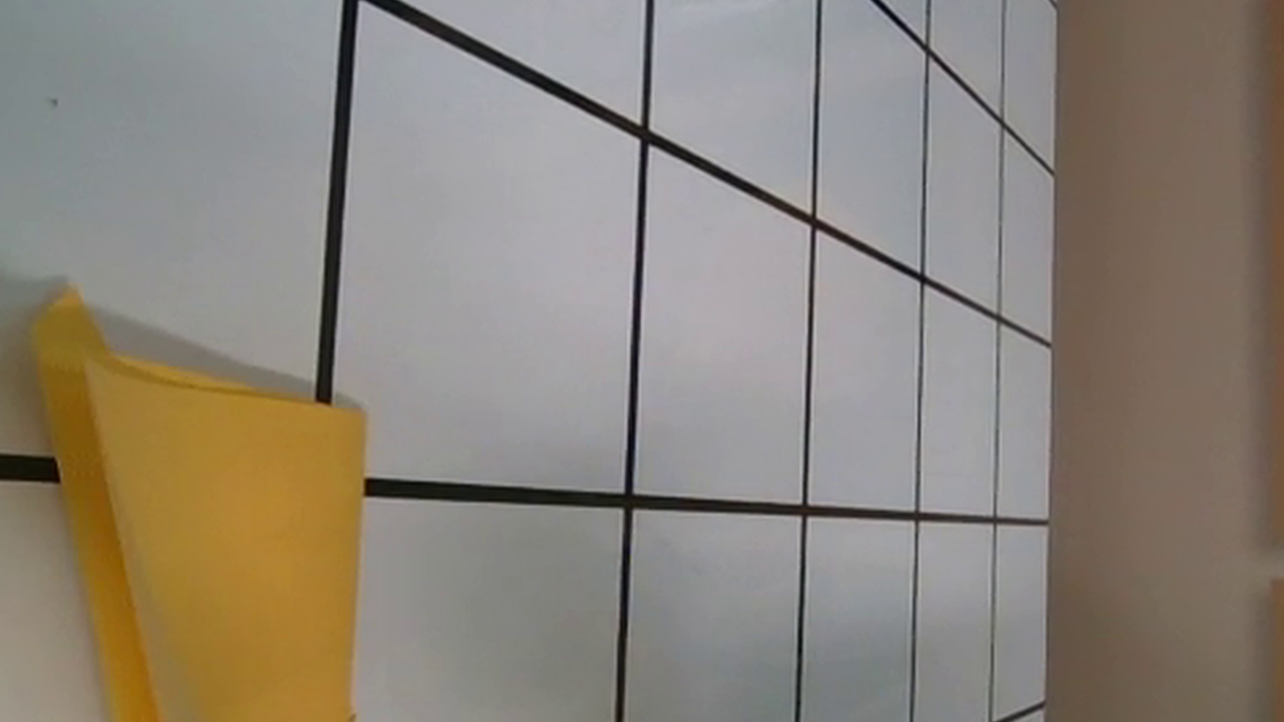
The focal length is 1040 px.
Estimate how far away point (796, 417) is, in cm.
35.0
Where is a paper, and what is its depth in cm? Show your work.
Position in the image: (231, 587)
Endpoints: (79, 565), (361, 506)
Size in the image = sqrt((361 - 79)^2 + (565 - 506)^2) = 288 px
Physical size ≈ 5.4 cm
Depth = focal length * physical size / size in the image = 1040 * 5.4 / 288 = 19.5 cm
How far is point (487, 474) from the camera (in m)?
0.236
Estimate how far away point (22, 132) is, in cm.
15.8
